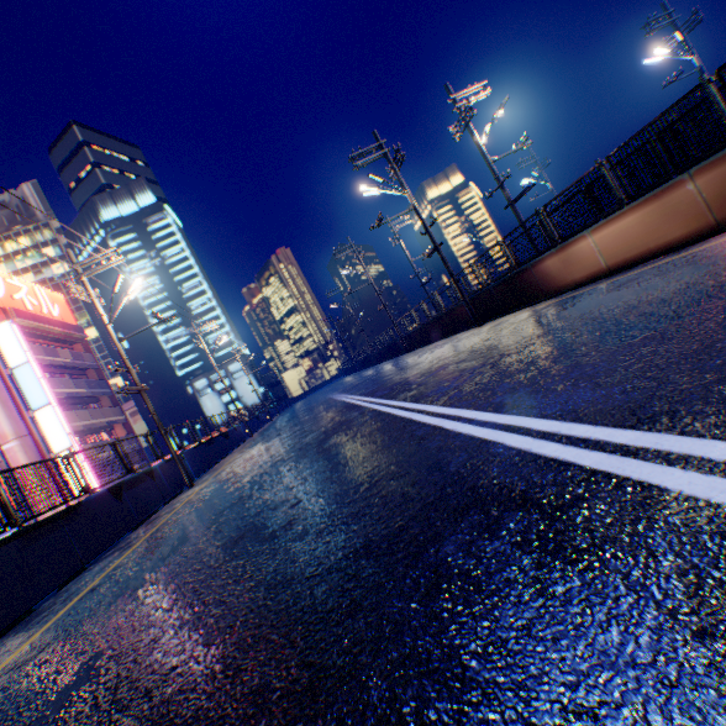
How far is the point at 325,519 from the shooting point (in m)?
3.58

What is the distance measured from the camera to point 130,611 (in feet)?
12.8

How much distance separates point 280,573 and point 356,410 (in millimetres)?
7849

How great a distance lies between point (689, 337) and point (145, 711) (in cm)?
450

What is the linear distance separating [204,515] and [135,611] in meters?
3.35

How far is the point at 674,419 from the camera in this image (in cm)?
223

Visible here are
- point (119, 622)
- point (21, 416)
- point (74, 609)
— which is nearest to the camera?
point (119, 622)

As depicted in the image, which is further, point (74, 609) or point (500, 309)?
point (500, 309)

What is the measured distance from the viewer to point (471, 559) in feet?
6.37

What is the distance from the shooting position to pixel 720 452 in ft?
5.84

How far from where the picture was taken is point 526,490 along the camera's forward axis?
2.30 meters

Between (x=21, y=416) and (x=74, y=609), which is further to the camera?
(x=21, y=416)

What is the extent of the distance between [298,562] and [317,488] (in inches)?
71.7

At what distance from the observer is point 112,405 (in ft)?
134

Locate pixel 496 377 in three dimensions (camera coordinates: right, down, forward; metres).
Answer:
(1.88, 0.20, 5.63)

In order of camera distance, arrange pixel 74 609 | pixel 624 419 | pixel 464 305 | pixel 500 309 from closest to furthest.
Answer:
pixel 624 419 < pixel 74 609 < pixel 500 309 < pixel 464 305

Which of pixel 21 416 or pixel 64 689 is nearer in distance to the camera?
pixel 64 689

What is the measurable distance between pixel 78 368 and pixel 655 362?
47.2 meters

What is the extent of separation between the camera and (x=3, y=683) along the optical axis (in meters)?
3.78

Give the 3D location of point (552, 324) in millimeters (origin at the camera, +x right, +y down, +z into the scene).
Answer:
(3624, -749, 7659)

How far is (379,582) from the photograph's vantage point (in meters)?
2.16

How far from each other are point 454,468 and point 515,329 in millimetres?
7624

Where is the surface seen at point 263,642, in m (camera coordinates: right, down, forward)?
(-0.54, 1.52, 2.17)
